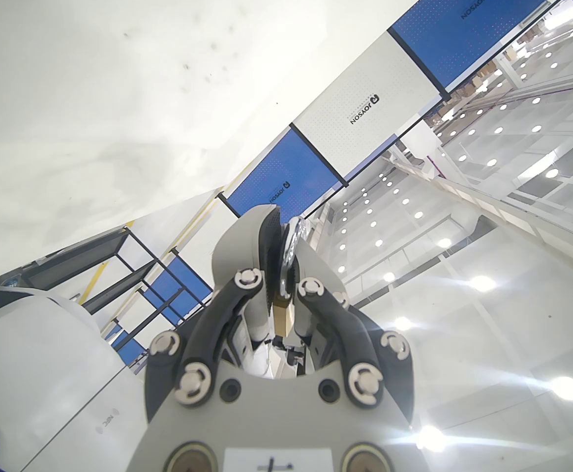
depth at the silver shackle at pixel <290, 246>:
115mm
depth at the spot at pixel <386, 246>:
6298mm
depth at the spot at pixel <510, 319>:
3815mm
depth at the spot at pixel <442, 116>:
5969mm
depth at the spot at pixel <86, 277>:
2271mm
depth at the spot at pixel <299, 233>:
122mm
